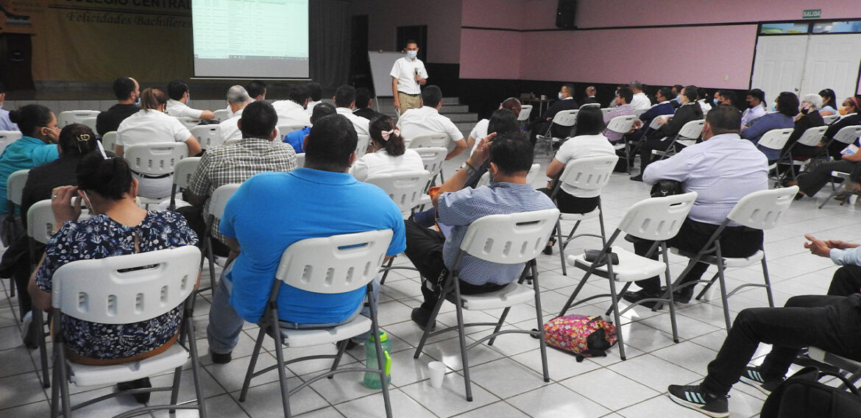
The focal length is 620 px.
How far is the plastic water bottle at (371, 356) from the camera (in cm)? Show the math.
Edges: (380, 331), (378, 389)
Real size ≈ 24.9 cm
Apparent size = √((380 − 378)² + (389 − 331)²) = 58 px
Depth = focal length × real size / apparent size = 620 × 24.9 / 58 = 266.2 cm
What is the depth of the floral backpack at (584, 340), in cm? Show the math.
Edges: (544, 341), (616, 329)
Real size ≈ 36.4 cm
Apparent size = √((616 − 544)² + (341 − 329)²) = 73 px
Depth = focal length × real size / apparent size = 620 × 36.4 / 73 = 309.2 cm
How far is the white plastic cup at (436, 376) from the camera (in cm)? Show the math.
Edges: (437, 361), (437, 388)
Real size ≈ 11.8 cm
Apparent size = 388 − 361 = 27 px
Depth = focal length × real size / apparent size = 620 × 11.8 / 27 = 271.0 cm
